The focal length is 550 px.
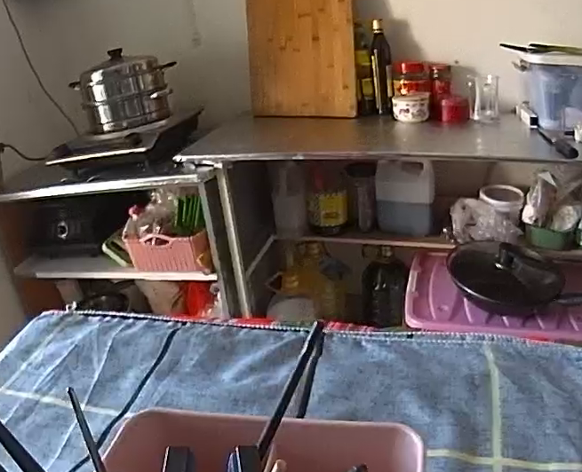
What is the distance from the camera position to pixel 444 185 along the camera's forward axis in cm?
153.3

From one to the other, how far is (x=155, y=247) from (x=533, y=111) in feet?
3.42

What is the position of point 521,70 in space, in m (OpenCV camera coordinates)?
(0.587, -0.432, 1.258)

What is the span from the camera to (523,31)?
1.34m

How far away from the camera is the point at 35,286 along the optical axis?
5.251ft

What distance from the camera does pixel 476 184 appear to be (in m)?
1.53

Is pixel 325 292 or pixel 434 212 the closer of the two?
pixel 434 212

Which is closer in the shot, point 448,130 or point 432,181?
point 448,130

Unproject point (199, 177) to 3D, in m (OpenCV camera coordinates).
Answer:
(-0.204, -0.136, 1.229)

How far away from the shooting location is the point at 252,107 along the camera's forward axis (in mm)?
1578

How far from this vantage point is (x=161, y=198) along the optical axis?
4.595 feet

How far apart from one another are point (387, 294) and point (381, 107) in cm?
54.1

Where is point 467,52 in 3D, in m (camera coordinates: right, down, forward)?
(0.498, -0.518, 1.412)

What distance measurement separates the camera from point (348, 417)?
0.44 m

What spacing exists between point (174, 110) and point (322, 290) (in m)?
0.70

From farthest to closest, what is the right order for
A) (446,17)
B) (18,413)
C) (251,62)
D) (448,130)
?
(251,62) → (446,17) → (448,130) → (18,413)

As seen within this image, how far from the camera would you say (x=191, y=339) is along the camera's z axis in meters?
0.56

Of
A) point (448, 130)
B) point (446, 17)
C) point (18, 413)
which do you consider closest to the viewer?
point (18, 413)

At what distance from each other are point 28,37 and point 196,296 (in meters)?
1.02

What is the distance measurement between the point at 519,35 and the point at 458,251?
63.5cm

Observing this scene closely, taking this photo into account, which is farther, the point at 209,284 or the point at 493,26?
the point at 209,284

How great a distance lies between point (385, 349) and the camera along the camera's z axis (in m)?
0.52

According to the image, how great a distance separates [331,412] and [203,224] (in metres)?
0.95
